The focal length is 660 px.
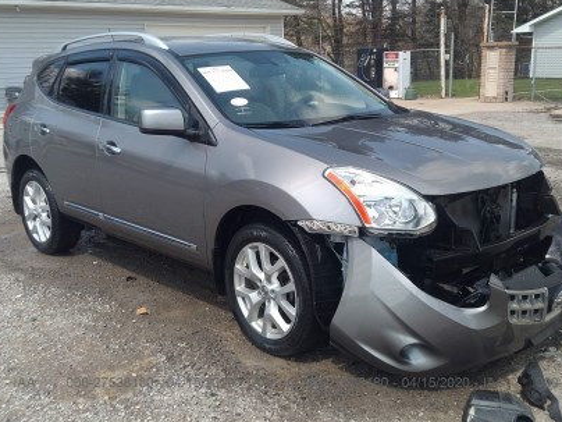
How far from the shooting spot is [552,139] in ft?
39.4

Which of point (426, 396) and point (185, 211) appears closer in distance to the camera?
point (426, 396)

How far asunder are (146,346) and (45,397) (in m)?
0.68

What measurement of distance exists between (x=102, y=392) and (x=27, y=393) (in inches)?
15.4

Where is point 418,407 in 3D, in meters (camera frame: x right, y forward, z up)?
(0.66, 3.18, -0.94)

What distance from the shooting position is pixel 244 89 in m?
4.16

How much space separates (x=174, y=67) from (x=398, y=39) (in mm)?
41111

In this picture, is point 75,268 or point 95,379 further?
point 75,268

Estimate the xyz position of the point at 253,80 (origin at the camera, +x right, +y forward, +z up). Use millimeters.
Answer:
(-175, 4287, 845)

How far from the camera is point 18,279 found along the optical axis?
5.18m

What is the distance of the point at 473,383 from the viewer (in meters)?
3.35

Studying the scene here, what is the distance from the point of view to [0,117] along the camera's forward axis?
61.9 feet

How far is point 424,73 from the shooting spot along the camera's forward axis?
1375 inches

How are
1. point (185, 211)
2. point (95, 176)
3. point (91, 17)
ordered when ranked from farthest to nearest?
1. point (91, 17)
2. point (95, 176)
3. point (185, 211)

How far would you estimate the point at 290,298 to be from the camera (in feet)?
11.5

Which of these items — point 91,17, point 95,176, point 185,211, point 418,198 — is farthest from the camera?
point 91,17

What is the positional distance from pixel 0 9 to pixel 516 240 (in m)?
18.1

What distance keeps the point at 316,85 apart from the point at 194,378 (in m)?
2.16

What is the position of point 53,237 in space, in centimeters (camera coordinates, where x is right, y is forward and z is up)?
(-188, 552, -22)

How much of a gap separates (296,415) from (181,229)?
4.77 ft

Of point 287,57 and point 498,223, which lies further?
point 287,57

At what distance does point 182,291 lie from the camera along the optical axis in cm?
475

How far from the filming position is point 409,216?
3092 millimetres
